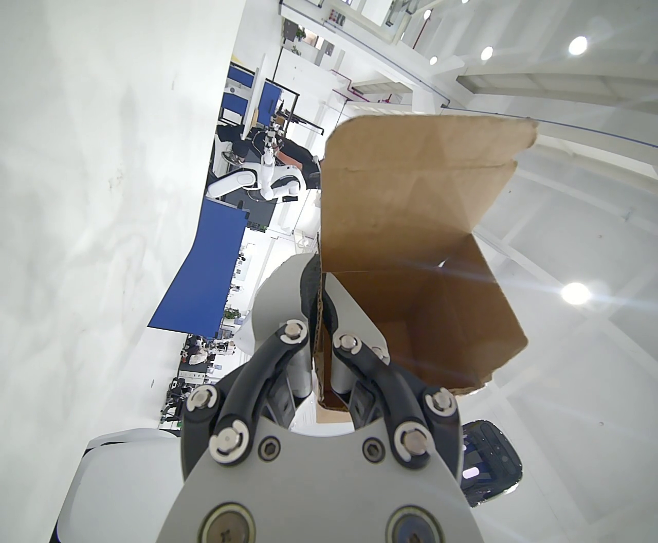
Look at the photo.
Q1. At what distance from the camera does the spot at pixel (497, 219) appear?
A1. 5.10m

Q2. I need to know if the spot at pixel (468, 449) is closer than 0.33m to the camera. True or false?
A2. False

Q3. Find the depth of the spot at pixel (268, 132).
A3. 2.17m

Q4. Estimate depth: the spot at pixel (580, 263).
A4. 3.76m

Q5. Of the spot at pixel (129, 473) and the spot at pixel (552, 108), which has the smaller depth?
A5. The spot at pixel (129, 473)

